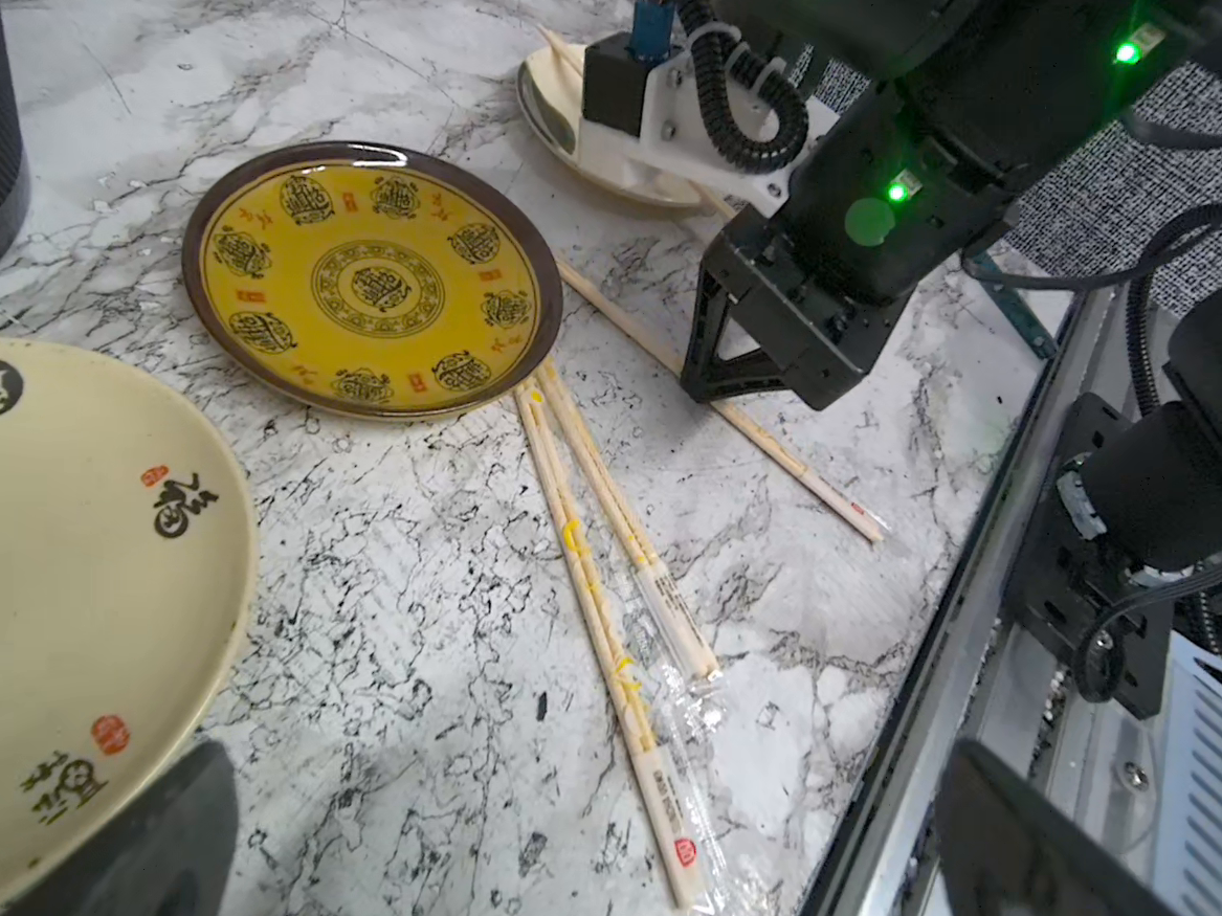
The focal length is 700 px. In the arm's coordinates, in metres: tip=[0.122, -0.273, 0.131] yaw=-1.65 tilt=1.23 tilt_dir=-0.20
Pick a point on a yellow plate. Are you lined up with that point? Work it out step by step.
Yellow plate: pixel (372, 278)
Going straight down, the gripper lands at: (413, 908)
Gap right in the picture ≈ -0.049 m
Gap up in the picture ≈ 0.202 m
Picture right, in the arm's axes = (cos(yaw), sin(yaw)) = (cos(-1.65), sin(-1.65)) = (-0.079, -0.997)
Picture up, in the arm's axes = (-sin(yaw), cos(yaw)) = (0.997, -0.079)
Move = gap right × picture right + gap up × picture up = -0.049 × (-0.079, -0.997) + 0.202 × (0.997, -0.079) = (0.205, 0.033) m
Goal = tip + move = (0.122, -0.273) + (0.205, 0.033) = (0.327, -0.240) m
Length of the move = √(0.205² + 0.033²) = 0.208 m
Lined up (within 0.02 m)? 0.208 ≥ 0.02, so no
